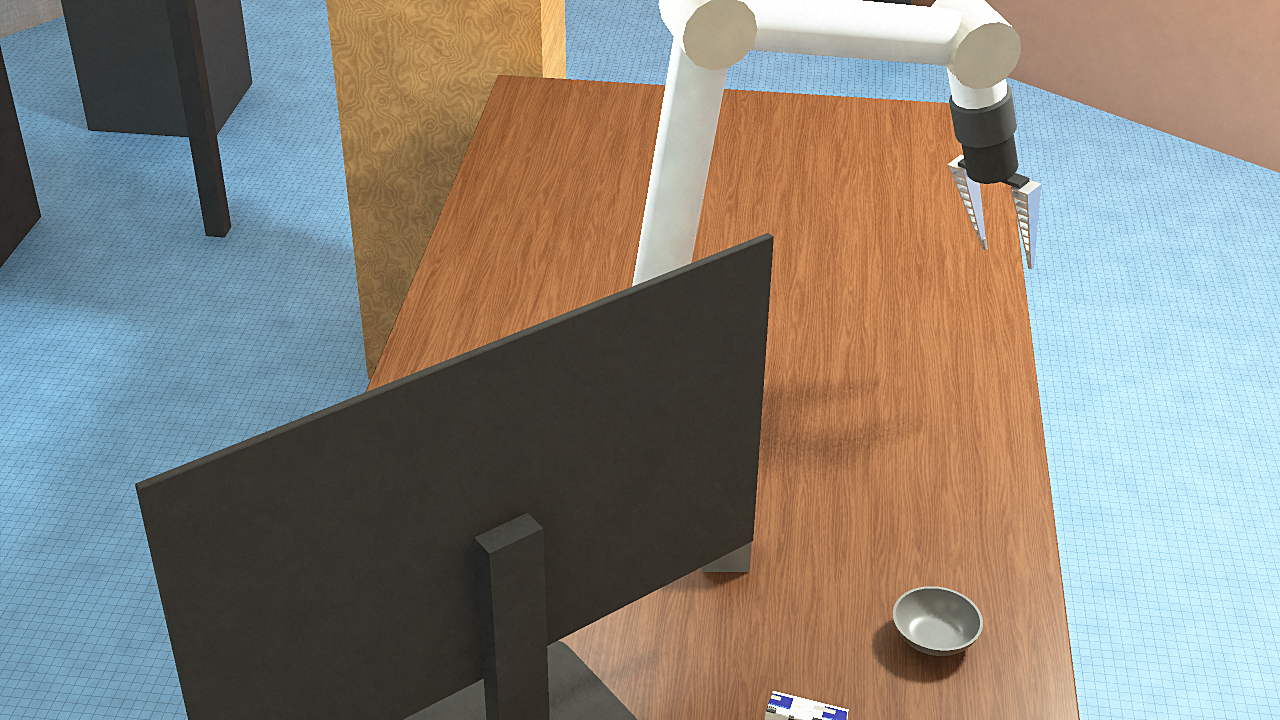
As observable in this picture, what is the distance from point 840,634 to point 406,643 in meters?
0.501

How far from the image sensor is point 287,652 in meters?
1.357

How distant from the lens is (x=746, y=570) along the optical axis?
179.2 cm

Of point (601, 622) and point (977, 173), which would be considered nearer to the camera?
point (601, 622)

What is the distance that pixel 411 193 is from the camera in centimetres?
295.5

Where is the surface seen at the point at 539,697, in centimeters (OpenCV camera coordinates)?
(-9.5, 31.8, 155.2)

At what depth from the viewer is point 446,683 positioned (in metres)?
1.501

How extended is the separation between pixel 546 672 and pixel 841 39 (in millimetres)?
711

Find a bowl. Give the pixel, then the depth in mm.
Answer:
(937, 620), 1732 mm

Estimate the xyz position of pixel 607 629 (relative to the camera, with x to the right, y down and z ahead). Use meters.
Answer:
(-0.034, 0.282, 1.723)

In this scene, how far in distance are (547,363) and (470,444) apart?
93mm

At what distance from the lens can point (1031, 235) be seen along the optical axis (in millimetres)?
1906

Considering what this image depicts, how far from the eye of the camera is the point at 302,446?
1.257 metres

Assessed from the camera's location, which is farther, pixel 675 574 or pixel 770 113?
pixel 770 113

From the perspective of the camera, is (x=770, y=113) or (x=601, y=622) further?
(x=770, y=113)

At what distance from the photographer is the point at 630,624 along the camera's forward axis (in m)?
1.729

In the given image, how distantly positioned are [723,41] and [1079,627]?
144.1 centimetres

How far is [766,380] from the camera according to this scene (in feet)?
6.809
